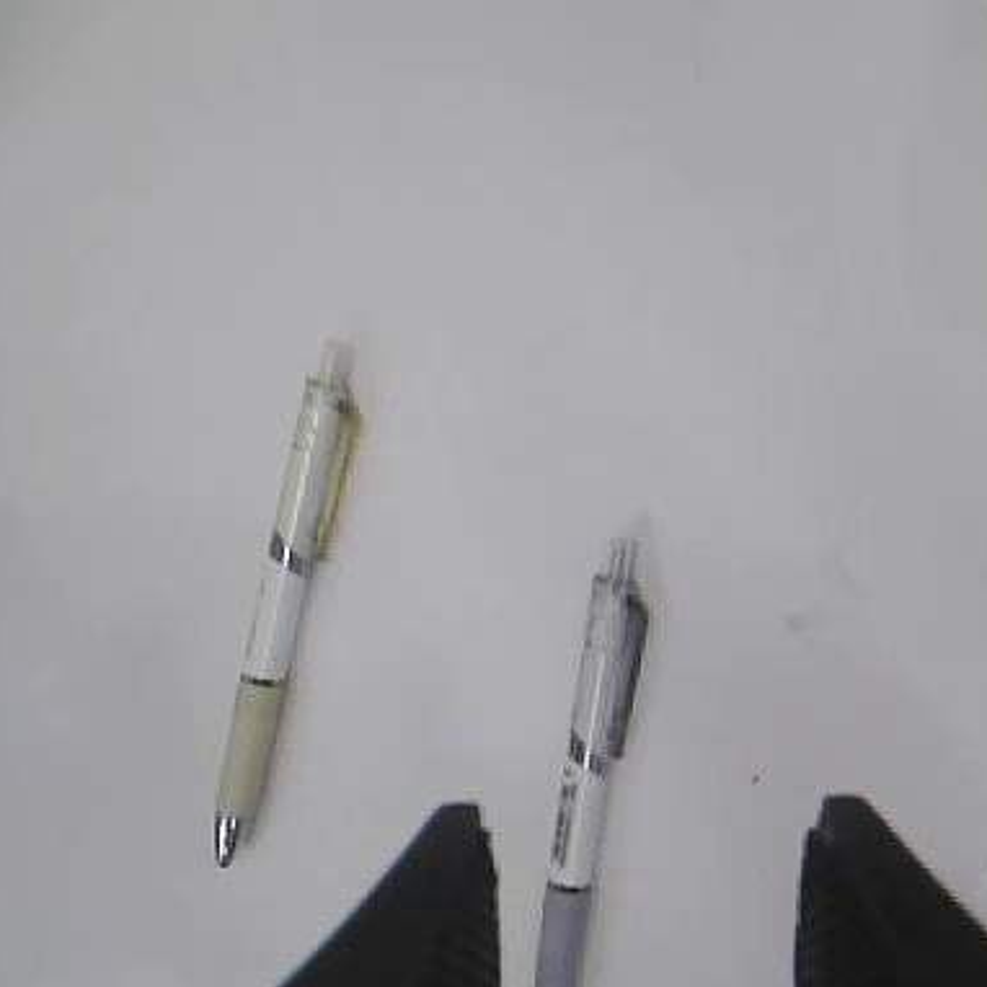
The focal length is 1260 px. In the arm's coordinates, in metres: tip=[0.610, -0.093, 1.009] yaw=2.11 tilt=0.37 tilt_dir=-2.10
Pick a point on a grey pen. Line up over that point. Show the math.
Grey pen: pixel (590, 750)
Spot straight below the gripper: (773, 581)
Error right in the image ≈ -0.046 m
Error up in the image ≈ -0.044 m
Image right, in the arm's axes = (cos(yaw), sin(yaw)) = (cos(2.11), sin(2.11)) = (-0.513, 0.858)
Image up, in the arm's axes = (-sin(yaw), cos(yaw)) = (-0.858, -0.513)
Move = error right * image right + error up * image up = -0.046 * (-0.513, 0.858) + (-0.044) * (-0.858, -0.513) = (0.061, -0.017) m
Goal = tip + move = (0.610, -0.093) + (0.061, -0.017) = (0.671, -0.110) m
Length of the move = sqrt(0.061^2 + (-0.017)^2) = 0.063 m
Lined up before moving (within 0.02 m)? 0.063 >= 0.02, so no
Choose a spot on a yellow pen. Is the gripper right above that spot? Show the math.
Yellow pen: pixel (282, 582)
Spot straight below the gripper: (773, 581)
Error right in the image ≈ -0.133 m
Error up in the image ≈ -0.002 m
Image right, in the arm's axes = (cos(yaw), sin(yaw)) = (cos(2.11), sin(2.11)) = (-0.513, 0.858)
Image up, in the arm's axes = (-sin(yaw), cos(yaw)) = (-0.858, -0.513)
Move = error right * image right + error up * image up = -0.133 * (-0.513, 0.858) + (-0.002) * (-0.858, -0.513) = (0.070, -0.113) m
Goal = tip + move = (0.610, -0.093) + (0.070, -0.113) = (0.680, -0.206) m
Length of the move = sqrt(0.070^2 + (-0.113)^2) = 0.133 m
Lined up (within 0.02 m)? 0.133 >= 0.02, so no
